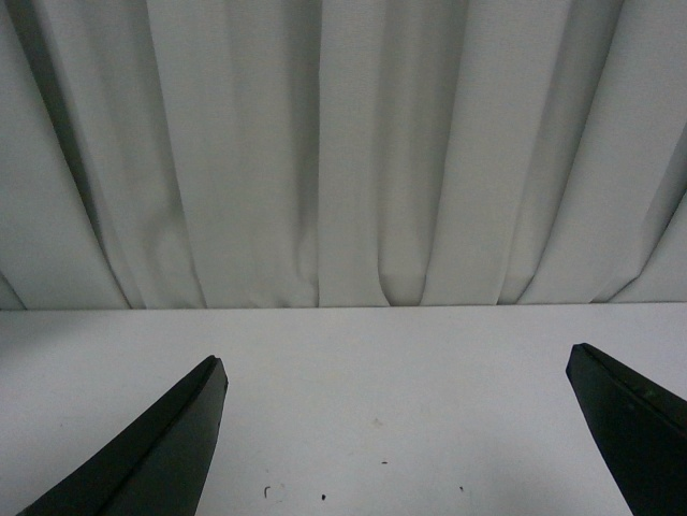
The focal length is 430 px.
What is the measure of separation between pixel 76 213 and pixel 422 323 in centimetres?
41.8

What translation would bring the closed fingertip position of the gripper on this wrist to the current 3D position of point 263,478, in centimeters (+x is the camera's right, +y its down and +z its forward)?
(-7.5, 15.7, 25.4)

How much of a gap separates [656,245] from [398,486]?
418 mm

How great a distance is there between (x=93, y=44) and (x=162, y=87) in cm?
6.8

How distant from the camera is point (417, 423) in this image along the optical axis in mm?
404

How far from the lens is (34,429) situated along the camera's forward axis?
402 mm

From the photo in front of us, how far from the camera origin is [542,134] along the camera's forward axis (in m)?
0.422

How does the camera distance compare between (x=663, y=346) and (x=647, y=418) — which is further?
(x=663, y=346)

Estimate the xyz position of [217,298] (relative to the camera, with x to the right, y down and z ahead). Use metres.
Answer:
(-0.162, 0.045, 0.546)

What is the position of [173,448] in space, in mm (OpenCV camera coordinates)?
(-32, 35, 79)

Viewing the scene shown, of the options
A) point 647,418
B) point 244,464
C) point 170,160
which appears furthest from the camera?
point 170,160

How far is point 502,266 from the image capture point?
19.80 inches

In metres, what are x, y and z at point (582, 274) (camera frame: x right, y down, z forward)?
(0.291, 0.014, 0.518)

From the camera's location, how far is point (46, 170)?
433 mm

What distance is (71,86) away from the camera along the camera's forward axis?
1.249 ft

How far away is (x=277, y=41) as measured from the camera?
36.6cm

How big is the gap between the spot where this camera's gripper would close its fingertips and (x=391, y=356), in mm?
392

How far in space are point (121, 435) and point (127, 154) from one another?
16.28 inches

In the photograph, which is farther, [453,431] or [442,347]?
[442,347]

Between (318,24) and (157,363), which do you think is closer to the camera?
(318,24)

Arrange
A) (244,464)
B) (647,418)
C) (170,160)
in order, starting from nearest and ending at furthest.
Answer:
(647,418), (244,464), (170,160)

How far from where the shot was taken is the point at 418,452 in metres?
0.376

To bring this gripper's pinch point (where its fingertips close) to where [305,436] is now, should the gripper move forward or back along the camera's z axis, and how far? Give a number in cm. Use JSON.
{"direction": "forward", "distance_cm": 29.1}

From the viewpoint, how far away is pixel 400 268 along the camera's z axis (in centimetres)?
52.0

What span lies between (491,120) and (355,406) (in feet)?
0.990

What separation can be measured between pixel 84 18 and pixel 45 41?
0.202ft

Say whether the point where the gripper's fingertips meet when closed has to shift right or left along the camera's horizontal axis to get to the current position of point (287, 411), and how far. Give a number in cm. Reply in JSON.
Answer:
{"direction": "left", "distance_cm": 6.4}
